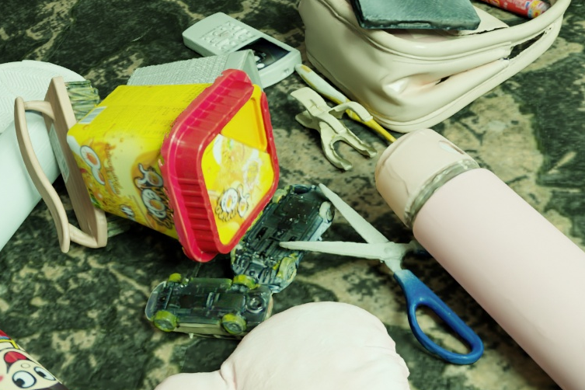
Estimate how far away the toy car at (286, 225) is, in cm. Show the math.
Edge pixels: (317, 186), (246, 276)
Real size across the line of sight ≈ 8.6 cm
Size in pixels = √((317 − 246)² + (276 − 186)²) = 115 px
Focal length ≈ 710 px
Depth = focal length × real size / size in pixels = 710 × 8.6 / 115 = 53.1 cm
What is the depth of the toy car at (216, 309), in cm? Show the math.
Edge pixels: (146, 304), (272, 307)
Real size across the line of sight ≈ 8.9 cm
Size in pixels = √((272 − 146)² + (307 − 304)²) = 126 px
Depth = focal length × real size / size in pixels = 710 × 8.9 / 126 = 50.2 cm
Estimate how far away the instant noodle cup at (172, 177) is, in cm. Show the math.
Edge pixels: (75, 161), (278, 161)
Real size across the line of sight ≈ 15.2 cm
Size in pixels = 278 − 75 = 203 px
Depth = focal length × real size / size in pixels = 710 × 15.2 / 203 = 53.2 cm
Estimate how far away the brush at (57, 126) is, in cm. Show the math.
Edge pixels: (54, 77), (76, 243)
Real size across the line of sight ≈ 14.2 cm
Size in pixels = √((76 − 54)² + (243 − 77)²) = 167 px
Depth = focal length × real size / size in pixels = 710 × 14.2 / 167 = 60.4 cm
